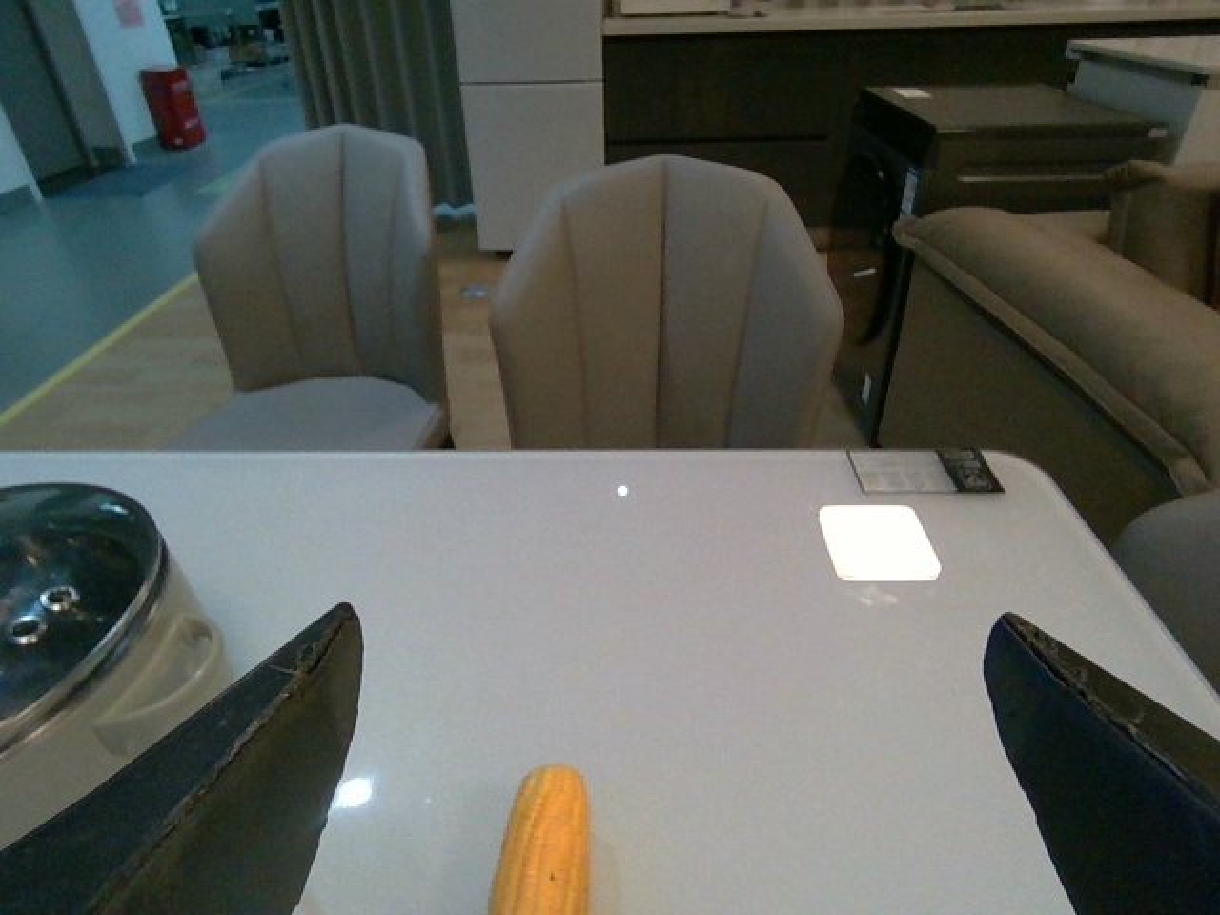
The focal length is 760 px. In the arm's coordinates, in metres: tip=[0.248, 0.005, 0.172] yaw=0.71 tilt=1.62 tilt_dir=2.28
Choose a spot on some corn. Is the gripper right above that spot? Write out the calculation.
Corn: at (544, 839)
Spot straight below the gripper: below the picture
Gap right in the picture ≈ -0.048 m
Gap up in the picture ≈ 0.171 m
Picture right, in the arm's axes = (cos(yaw), sin(yaw)) = (cos(0.71), sin(0.71)) = (0.758, 0.652)
Picture up, in the arm's axes = (-sin(yaw), cos(yaw)) = (-0.652, 0.758)
Move = gap right × picture right + gap up × picture up = -0.048 × (0.758, 0.652) + 0.171 × (-0.652, 0.758) = (-0.148, 0.098) m
New position = tip + move = (0.248, 0.005) + (-0.148, 0.098) = (0.100, 0.103) m
Distance to move = √((-0.148)² + 0.098²) = 0.178 m
Lined up (within 0.02 m)? 0.178 ≥ 0.02, so no
